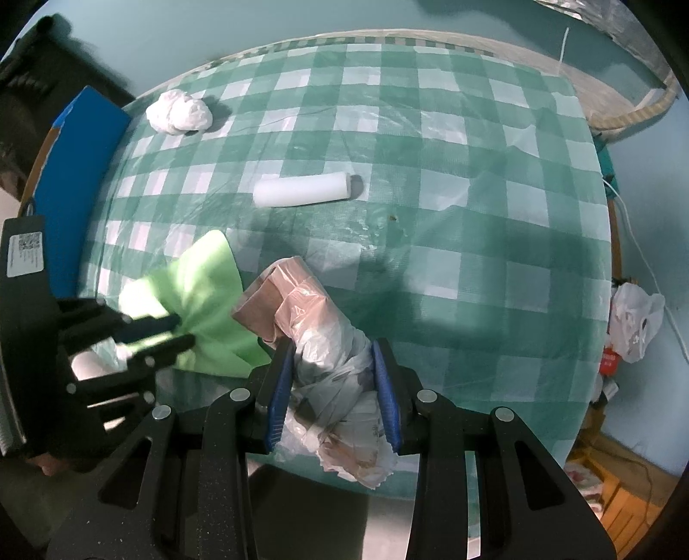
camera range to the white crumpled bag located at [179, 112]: 19.1 cm
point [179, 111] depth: 19.1 cm
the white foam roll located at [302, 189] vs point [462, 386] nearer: point [462, 386]
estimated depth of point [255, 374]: 9.0 cm
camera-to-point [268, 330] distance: 12.4 cm
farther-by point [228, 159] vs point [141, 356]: 7.0 cm
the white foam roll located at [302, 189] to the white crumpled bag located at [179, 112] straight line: 16.8 cm
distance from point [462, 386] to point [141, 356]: 21.2 cm
